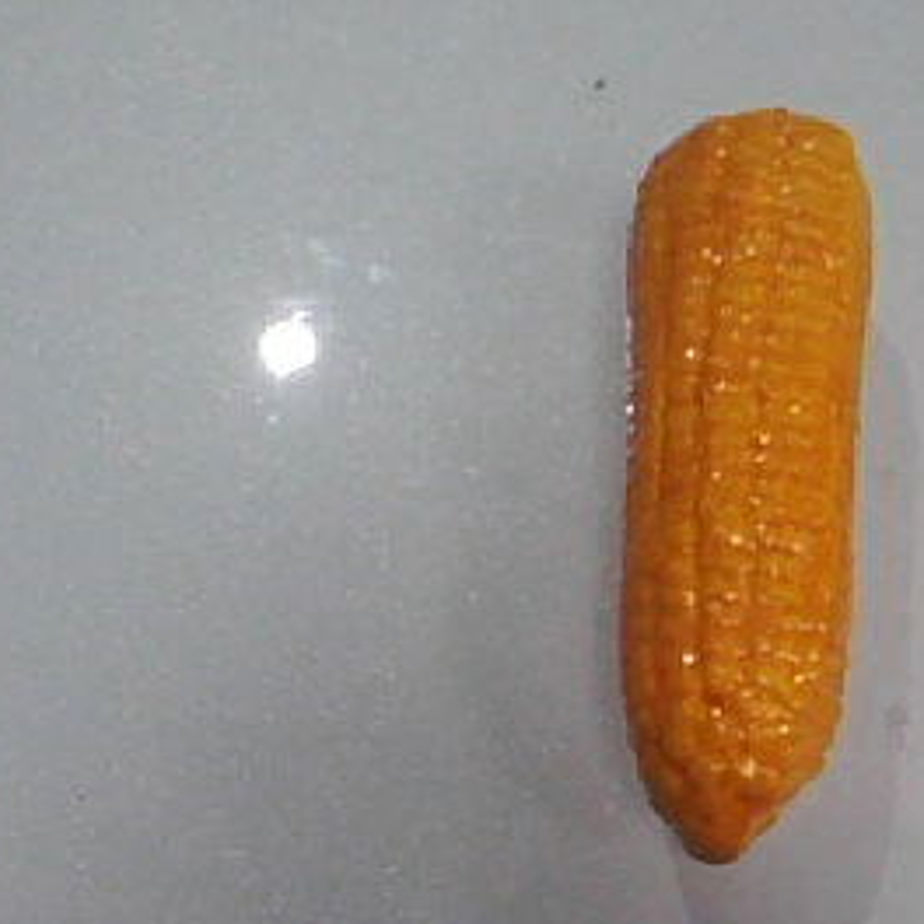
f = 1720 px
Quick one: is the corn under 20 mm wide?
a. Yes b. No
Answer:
b.
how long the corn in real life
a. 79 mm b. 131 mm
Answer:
b.
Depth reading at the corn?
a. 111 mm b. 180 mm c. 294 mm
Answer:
c.
